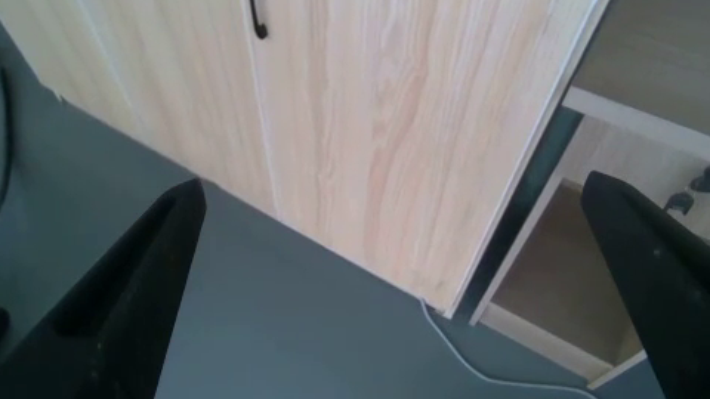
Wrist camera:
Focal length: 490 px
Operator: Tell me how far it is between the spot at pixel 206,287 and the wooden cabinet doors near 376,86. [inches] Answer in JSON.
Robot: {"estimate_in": 27.4}
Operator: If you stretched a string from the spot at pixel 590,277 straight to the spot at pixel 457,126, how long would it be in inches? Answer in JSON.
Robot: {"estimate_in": 23.5}
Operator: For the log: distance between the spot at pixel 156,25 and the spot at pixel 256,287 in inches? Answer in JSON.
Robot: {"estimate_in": 23.6}
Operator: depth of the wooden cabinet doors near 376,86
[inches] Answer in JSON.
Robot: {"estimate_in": 26.8}
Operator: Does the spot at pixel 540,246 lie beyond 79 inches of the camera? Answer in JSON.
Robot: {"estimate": false}
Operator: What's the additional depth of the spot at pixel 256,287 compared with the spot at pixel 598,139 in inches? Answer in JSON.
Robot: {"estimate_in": 22.2}
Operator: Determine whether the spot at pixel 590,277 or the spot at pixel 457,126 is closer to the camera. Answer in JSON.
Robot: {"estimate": "spot at pixel 457,126"}
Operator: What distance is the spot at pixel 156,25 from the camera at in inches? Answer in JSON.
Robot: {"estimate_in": 33.7}
